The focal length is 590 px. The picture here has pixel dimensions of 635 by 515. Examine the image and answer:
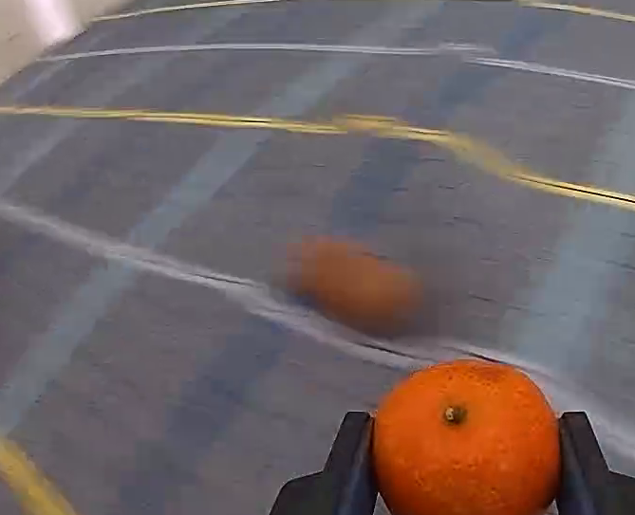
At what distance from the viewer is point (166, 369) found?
0.211 metres

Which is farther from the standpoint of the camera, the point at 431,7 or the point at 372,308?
the point at 431,7

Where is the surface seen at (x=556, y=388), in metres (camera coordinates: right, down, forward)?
(0.071, 0.040, 0.162)

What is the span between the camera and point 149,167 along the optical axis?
1.102 ft

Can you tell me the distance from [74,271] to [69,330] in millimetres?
42

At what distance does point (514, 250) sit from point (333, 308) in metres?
0.071

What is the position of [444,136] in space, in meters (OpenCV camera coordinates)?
(0.060, -0.060, 0.275)

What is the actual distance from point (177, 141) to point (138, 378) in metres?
0.180

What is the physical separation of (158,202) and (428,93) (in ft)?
0.520

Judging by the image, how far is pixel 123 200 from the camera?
31.7 cm

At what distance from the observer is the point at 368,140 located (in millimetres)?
289

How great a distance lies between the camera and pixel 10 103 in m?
0.551

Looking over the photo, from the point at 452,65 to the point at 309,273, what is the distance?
7.75 inches

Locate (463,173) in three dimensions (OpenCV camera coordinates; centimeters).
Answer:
(6.4, -3.8, 25.1)

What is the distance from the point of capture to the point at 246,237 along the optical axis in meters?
0.257

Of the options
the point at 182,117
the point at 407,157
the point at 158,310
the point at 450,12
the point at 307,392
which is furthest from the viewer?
the point at 450,12

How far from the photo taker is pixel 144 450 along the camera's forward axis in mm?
187

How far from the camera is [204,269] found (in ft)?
0.819

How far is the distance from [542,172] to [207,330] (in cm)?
15.6

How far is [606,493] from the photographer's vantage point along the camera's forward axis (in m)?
0.080

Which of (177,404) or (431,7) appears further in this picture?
(431,7)

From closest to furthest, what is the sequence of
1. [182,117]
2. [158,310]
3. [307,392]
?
[307,392] < [158,310] < [182,117]

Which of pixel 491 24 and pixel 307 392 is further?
pixel 491 24
